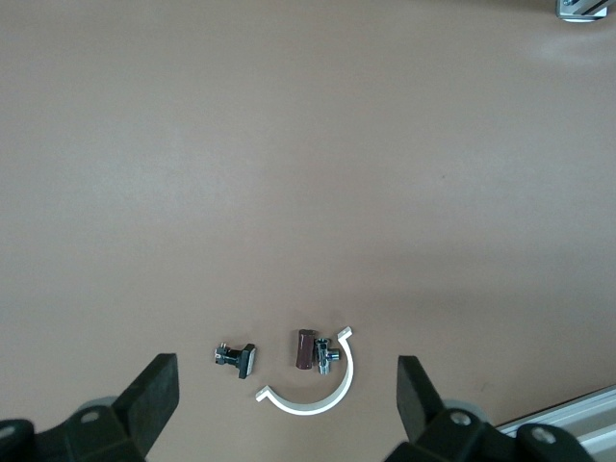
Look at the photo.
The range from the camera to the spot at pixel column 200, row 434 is 648 mm.
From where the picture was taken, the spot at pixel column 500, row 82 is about 632 mm away.
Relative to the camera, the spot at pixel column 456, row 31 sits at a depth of 624 mm.
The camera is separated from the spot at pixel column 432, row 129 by 633 mm.
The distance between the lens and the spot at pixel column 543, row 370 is 669 mm.
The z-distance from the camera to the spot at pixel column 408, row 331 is 653 mm.
